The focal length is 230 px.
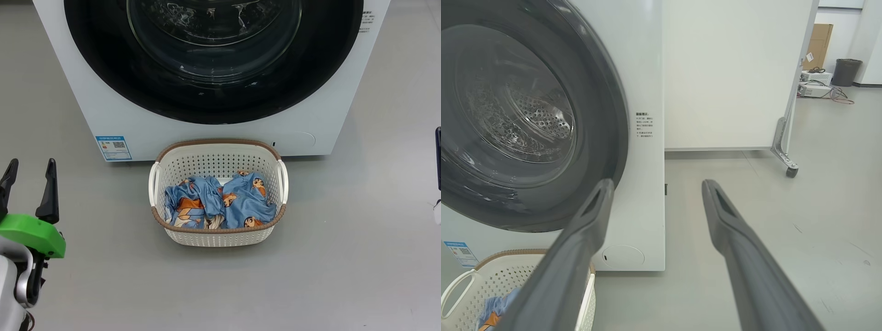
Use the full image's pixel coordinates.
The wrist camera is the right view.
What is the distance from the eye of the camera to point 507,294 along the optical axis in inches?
19.82

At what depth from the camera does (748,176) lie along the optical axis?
1.06 metres

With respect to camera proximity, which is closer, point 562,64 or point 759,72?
point 562,64

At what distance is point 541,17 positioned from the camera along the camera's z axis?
29.1 centimetres

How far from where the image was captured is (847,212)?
2.737 feet

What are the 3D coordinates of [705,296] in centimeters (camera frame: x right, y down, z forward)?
(11.3, 33.5, 55.8)

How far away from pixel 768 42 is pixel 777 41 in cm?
3.2

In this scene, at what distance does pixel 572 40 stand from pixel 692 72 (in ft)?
2.40

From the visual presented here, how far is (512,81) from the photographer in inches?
15.17

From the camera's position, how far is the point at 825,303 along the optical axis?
1.769ft

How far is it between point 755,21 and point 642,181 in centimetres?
81.2

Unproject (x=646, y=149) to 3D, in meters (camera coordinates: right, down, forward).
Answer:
(-0.028, -0.030, 0.411)

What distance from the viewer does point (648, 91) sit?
365mm

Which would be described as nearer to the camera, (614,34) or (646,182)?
(614,34)

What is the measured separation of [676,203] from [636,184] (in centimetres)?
46.2

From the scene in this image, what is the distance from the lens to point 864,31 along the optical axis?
2421mm

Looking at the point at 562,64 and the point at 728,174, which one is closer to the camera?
the point at 562,64

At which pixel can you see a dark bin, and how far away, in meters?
(845, 70), 2.532 meters
